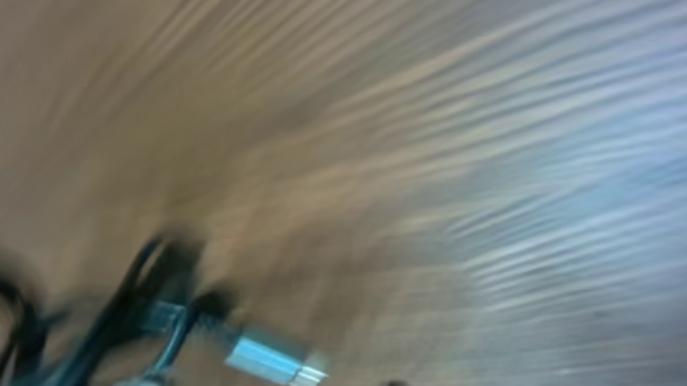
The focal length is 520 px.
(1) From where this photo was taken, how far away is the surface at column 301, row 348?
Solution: 27.3 centimetres.
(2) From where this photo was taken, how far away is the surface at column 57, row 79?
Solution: 42.6 centimetres.
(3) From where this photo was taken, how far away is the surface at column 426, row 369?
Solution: 23.5 centimetres.
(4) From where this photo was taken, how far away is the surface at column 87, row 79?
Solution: 39.8 centimetres.
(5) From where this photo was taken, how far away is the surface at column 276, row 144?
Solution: 28.9 centimetres.
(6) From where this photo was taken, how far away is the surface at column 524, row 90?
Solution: 22.0 centimetres.
